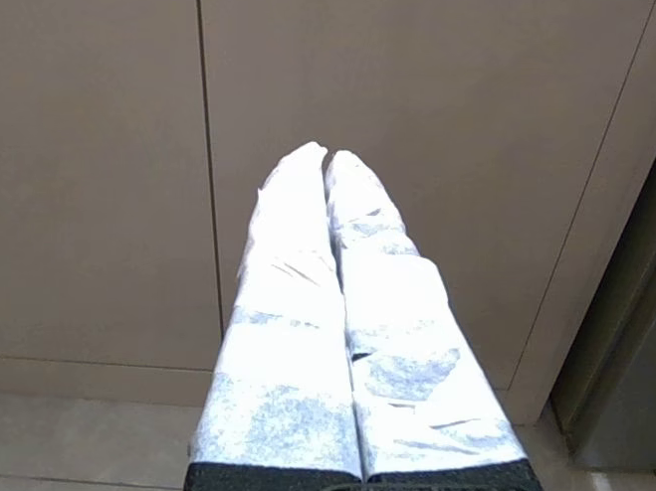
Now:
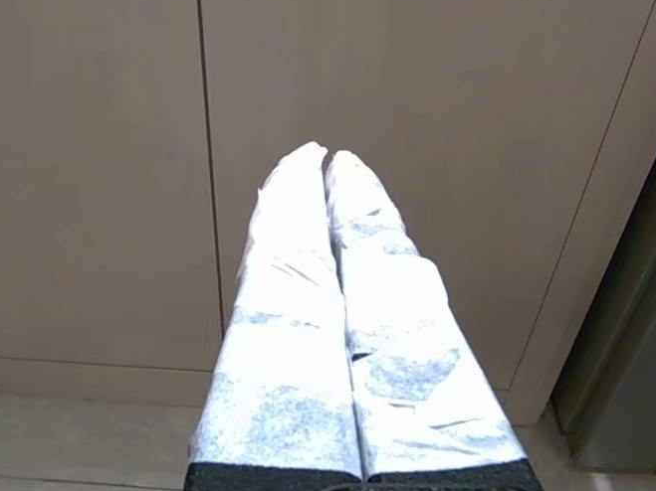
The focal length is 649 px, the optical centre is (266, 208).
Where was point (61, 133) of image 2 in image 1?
[59, 133]
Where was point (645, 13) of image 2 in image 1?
[645, 13]
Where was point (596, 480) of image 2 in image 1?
[595, 480]
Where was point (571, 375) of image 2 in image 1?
[570, 374]
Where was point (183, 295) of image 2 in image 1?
[182, 295]
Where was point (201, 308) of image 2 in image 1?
[200, 308]
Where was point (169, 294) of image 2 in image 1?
[168, 294]
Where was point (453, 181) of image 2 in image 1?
[452, 181]
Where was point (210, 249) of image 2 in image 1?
[209, 249]
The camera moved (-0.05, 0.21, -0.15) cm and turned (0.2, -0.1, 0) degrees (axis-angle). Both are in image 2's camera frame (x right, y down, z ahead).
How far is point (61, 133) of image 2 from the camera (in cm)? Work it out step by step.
In image 1: (59, 133)
Lens distortion: small
Corrected for the turn = (59, 133) rotated by (-0.2, 0.1, 0) degrees = (60, 135)
Shift in y = 135 − 133 = 2 px, too small to triangulate
Depth by eye ≈ 72.2 cm
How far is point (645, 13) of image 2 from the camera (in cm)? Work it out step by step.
In image 1: (645, 13)
Lens distortion: small
Corrected for the turn = (645, 13) rotated by (-0.2, 0.1, 0) degrees = (646, 15)
Shift in y = 15 − 13 = 2 px, too small to triangulate
Depth by eye ≈ 58.1 cm
